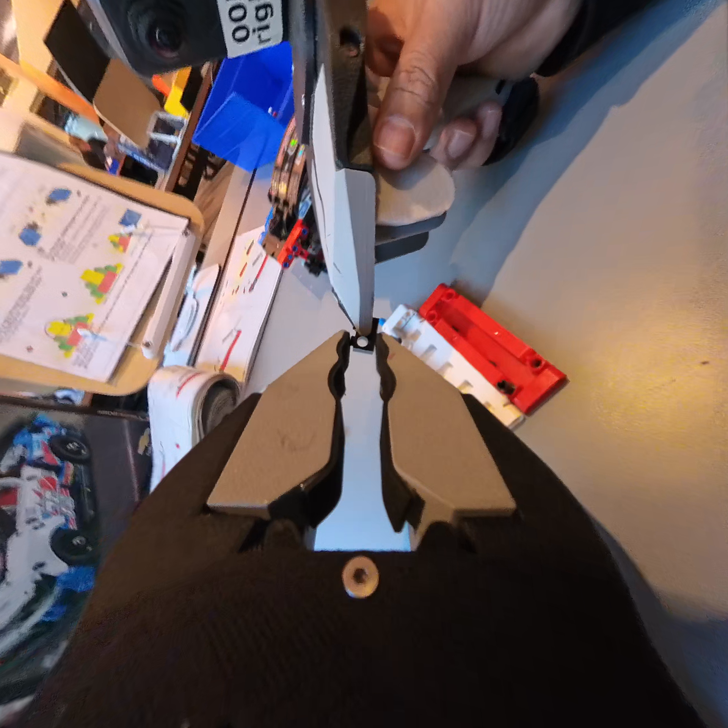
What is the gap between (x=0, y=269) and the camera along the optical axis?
1.390 feet

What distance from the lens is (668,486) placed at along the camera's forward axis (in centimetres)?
10.4

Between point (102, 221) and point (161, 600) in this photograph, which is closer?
point (161, 600)

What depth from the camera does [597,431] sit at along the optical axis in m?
0.122

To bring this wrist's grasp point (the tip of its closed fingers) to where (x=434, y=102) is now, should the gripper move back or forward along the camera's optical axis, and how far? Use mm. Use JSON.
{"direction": "back", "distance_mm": 29}

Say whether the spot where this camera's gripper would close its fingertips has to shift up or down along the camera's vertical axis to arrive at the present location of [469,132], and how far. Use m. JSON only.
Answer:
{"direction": "up", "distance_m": 0.098}

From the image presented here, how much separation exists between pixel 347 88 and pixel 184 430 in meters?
0.332

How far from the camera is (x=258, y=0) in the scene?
137 millimetres

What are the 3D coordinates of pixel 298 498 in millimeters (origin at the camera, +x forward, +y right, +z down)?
(66, -14, 29)

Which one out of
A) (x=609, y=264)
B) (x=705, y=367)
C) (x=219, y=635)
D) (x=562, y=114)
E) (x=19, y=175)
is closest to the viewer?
(x=219, y=635)

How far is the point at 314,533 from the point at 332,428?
0.158m

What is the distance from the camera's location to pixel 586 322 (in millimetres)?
134

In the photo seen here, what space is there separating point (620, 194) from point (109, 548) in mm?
733

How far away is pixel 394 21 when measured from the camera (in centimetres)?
13.3

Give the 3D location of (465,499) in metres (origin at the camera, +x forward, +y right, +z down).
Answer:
(0.066, 0.022, 0.029)

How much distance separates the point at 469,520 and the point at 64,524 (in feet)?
2.100

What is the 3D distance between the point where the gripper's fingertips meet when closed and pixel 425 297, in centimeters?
7.2

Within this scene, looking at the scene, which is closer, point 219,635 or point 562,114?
point 219,635

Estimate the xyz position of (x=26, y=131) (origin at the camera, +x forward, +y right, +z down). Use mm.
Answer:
(4035, -4455, -3068)

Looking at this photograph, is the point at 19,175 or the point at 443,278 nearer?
the point at 443,278

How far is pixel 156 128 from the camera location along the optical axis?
163.6 centimetres

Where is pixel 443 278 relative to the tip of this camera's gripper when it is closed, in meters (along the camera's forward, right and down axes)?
(0.045, 0.051, -0.040)

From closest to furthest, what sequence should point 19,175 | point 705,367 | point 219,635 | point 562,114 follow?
1. point 219,635
2. point 705,367
3. point 562,114
4. point 19,175

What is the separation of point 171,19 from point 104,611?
0.670 ft

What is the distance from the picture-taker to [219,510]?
64mm

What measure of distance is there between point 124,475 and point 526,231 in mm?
631

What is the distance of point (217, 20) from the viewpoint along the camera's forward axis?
13.6 centimetres
